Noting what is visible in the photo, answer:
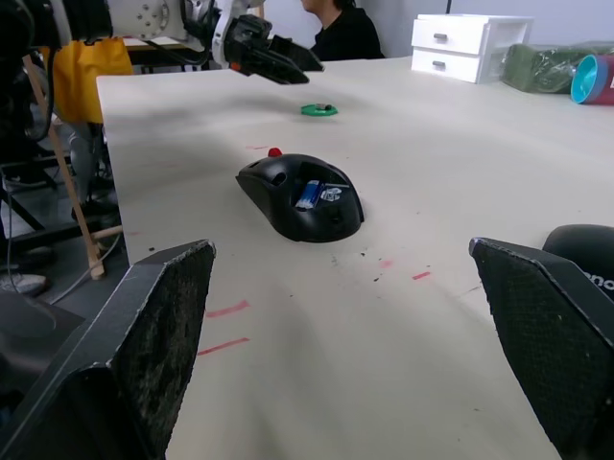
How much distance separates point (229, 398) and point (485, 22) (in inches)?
28.78

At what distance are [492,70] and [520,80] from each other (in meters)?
0.06

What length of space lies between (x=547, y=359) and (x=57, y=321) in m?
0.41

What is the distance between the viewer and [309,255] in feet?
0.69

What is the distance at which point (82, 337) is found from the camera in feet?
0.19

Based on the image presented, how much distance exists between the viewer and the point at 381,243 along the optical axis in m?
0.22

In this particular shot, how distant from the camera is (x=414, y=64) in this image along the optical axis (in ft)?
2.68

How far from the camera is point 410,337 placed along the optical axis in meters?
0.15

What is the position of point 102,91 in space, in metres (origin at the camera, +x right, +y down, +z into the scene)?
(-0.329, -0.219, 0.603)

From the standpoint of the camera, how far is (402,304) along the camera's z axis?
174 mm

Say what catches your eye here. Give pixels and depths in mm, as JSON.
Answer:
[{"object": "blue battery", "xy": [309, 195], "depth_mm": 229}]

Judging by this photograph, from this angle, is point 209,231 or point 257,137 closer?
point 209,231

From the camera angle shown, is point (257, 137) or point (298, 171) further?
point (257, 137)

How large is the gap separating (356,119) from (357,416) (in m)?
0.38

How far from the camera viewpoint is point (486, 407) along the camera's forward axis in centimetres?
12.6

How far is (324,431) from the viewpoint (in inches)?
4.76

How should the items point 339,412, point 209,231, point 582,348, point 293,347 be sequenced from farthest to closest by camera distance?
point 209,231 → point 293,347 → point 339,412 → point 582,348

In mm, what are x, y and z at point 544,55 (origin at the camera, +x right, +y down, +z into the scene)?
(381, -276, 597)
